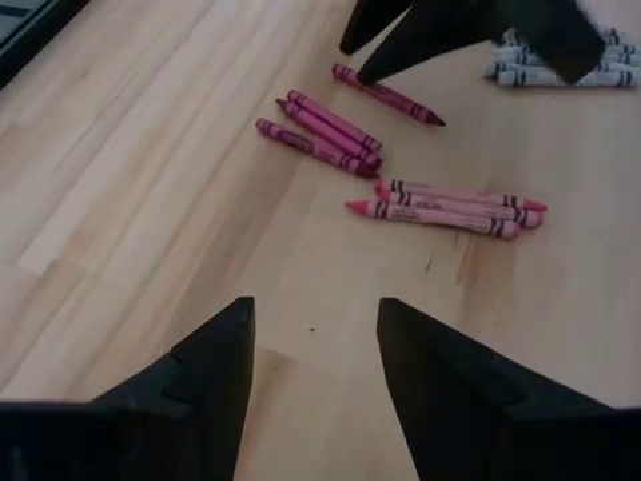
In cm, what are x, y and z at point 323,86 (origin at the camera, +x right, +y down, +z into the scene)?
(0.1, -11.1, 31.4)

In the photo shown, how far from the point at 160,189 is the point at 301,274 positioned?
11.3 cm

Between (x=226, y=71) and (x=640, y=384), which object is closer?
(x=640, y=384)

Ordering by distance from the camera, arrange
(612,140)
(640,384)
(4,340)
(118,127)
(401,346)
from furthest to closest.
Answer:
(118,127), (612,140), (4,340), (640,384), (401,346)

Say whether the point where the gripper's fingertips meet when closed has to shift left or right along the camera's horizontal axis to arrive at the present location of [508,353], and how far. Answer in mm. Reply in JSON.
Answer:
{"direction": "right", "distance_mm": 87}

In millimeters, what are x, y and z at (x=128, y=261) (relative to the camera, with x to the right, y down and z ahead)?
(-113, 12, 245)

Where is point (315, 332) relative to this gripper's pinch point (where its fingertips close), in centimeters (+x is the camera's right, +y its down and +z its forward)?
(-0.3, 2.6, 10.8)

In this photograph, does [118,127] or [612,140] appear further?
[118,127]

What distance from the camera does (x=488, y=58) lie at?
317 mm

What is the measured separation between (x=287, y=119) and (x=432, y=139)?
0.316ft

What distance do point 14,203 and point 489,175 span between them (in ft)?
1.004

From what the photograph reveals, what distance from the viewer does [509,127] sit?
0.923ft

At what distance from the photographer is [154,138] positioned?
11.71 inches

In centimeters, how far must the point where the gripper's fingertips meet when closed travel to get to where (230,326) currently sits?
3.1

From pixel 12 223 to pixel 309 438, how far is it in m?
0.232

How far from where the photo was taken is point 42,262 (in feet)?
0.813

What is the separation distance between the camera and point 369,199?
25.8 cm

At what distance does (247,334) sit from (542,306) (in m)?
0.179

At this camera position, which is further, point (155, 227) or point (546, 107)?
point (546, 107)

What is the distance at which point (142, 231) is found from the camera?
0.256 meters

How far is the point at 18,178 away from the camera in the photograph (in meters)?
0.285

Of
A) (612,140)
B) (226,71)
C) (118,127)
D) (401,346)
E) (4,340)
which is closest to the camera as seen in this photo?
(401,346)

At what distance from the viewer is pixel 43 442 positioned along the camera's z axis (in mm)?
32

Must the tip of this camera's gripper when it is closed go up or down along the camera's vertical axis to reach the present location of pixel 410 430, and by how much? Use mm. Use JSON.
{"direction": "down", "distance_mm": 19}

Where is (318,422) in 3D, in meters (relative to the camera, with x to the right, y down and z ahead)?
(-0.001, 0.083, 0.195)

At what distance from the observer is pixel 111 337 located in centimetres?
22.1

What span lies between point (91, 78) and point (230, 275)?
0.230m
